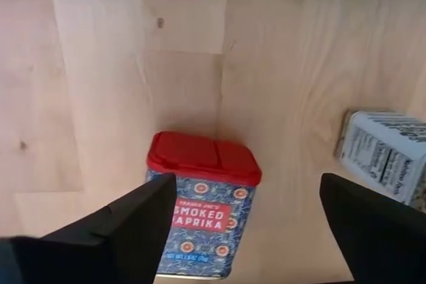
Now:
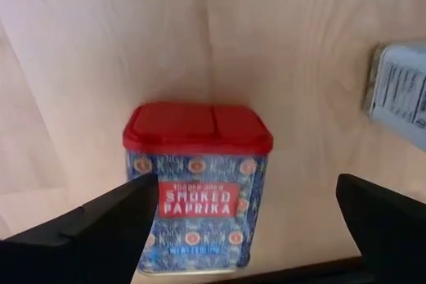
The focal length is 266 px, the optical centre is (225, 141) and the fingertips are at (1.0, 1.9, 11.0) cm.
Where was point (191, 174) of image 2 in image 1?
[196, 193]
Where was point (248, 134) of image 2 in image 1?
[243, 169]
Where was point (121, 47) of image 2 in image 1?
[151, 87]
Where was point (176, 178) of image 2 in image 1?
[183, 196]
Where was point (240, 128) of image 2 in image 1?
[237, 162]
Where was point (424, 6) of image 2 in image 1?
[385, 85]
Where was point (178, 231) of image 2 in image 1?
[176, 239]
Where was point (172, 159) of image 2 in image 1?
[183, 180]
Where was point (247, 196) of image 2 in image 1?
[236, 216]
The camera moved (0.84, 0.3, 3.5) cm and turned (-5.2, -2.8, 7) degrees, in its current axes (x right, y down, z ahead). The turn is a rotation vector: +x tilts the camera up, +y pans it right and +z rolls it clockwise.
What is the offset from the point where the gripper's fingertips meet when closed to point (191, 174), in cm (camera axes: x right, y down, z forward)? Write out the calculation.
In image 1: (196, 193)
Lens distortion: small
With the camera's turn undone = (196, 193) rotated by (5.2, 2.8, -7) degrees = (214, 171)
Disparity in x = 214 - 191 = 23 px
Pixels from centre = 214 - 225 = -11 px
Depth = (focal length * move right - pixels from centre * move ahead) / disparity = (266 * 0.84 - (-11) * 3.5) / 23 = (223.44 - (-38.5)) / 23 = 261.94 / 23 = 11.4 cm
Right of the camera = (x - centre x) * depth / focal length = (191 - 225) * 11.4 / 266 = -1.5 cm
Down from the camera = (y - centre y) * depth / focal length = (174 - 141) * 11.4 / 266 = 1.4 cm
From the fingertips = (right, down, depth) - fingertips = (-1.5, 1.4, 11.4) - (1.0, 1.9, 11.0) = (-2.5, -0.5, 0.4) cm
Would closing now pinch that exact spot? maybe
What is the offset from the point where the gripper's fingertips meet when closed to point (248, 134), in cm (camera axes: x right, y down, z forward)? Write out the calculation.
In image 1: (243, 169)
Lens distortion: small, but there's too little parallax to triangulate reliably
Estimated depth ≈ 11.6 cm
Right of the camera = (x - centre x) * depth / focal length = (248 - 225) * 11.6 / 266 = 1.0 cm
Down from the camera = (y - centre y) * depth / focal length = (134 - 141) * 11.6 / 266 = -0.3 cm
From the fingertips = (right, down, depth) - fingertips = (1.0, -0.3, 11.6) - (1.0, 1.9, 11.0) = (0.0, -2.2, 0.6) cm
Would closing now pinch that exact spot? no
